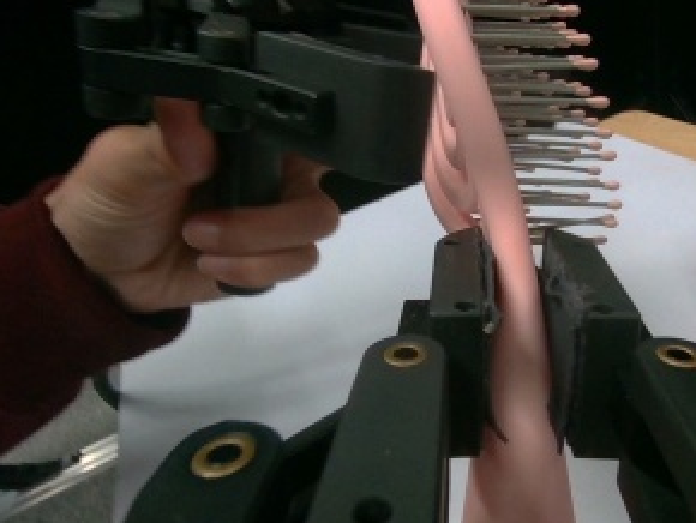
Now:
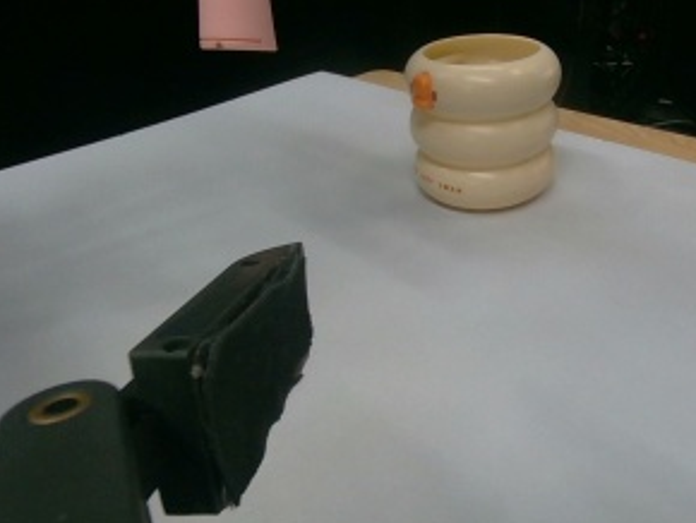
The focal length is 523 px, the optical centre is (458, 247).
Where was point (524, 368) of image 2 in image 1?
out of view
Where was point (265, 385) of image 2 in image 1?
on the gripper
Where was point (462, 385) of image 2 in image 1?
out of view
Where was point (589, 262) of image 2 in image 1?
out of view
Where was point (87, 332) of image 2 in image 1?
hidden
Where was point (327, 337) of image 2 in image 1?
out of view
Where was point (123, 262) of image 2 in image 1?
hidden
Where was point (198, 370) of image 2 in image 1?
on the gripper
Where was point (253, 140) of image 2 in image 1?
hidden
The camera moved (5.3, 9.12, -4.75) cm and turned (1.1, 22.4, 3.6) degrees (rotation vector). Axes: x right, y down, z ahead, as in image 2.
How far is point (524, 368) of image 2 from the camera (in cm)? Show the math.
Same point in image 1: out of view, so can't triangulate
Estimated depth ≈ 24.6 cm
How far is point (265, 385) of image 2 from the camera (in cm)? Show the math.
Same point in image 1: it moves with the camera, so can't triangulate
Estimated depth ≈ 7.8 cm
